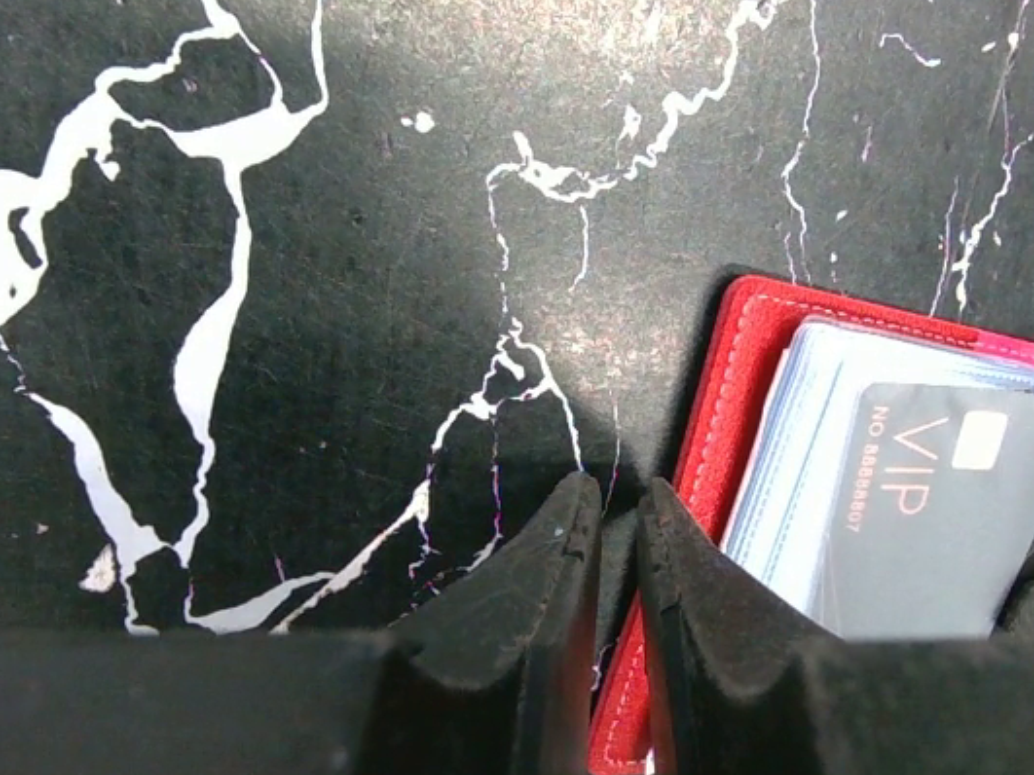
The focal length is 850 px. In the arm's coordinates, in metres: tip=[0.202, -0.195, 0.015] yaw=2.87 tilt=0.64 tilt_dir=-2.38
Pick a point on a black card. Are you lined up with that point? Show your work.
Black card: at (972, 460)
Spot straight below the gripper: (609, 486)
Offset right in the picture ≈ 0.071 m
Offset up in the picture ≈ -0.001 m
Picture right, in the arm's axes = (cos(yaw), sin(yaw)) = (cos(2.87), sin(2.87)) = (-0.963, 0.268)
Picture up, in the arm's axes = (-sin(yaw), cos(yaw)) = (-0.268, -0.963)
Move = offset right × picture right + offset up × picture up = 0.071 × (-0.963, 0.268) + (-0.001) × (-0.268, -0.963) = (-0.068, 0.020) m
Goal = tip + move = (0.202, -0.195) + (-0.068, 0.020) = (0.134, -0.175) m
Length of the move = √((-0.068)² + 0.020²) = 0.071 m
Lined up (within 0.02 m)? 0.071 ≥ 0.02, so no
